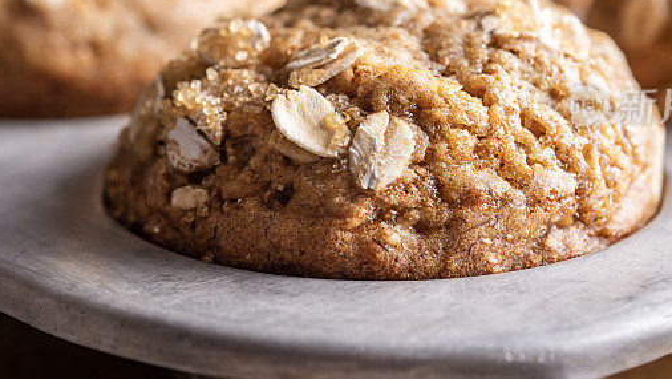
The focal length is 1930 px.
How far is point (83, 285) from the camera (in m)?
0.24
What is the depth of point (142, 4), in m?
0.32
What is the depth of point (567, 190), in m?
0.25
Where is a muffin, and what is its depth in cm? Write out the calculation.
Position in the image: (391, 133)
Edge pixels: (116, 153), (658, 121)
Span in the image = sqrt((658 - 116)^2 + (153 - 121)^2) = 543 px
Real span: about 7.2 cm
Depth = focal length * real span / span in the image = 1930 * 7.2 / 543 = 25.6 cm
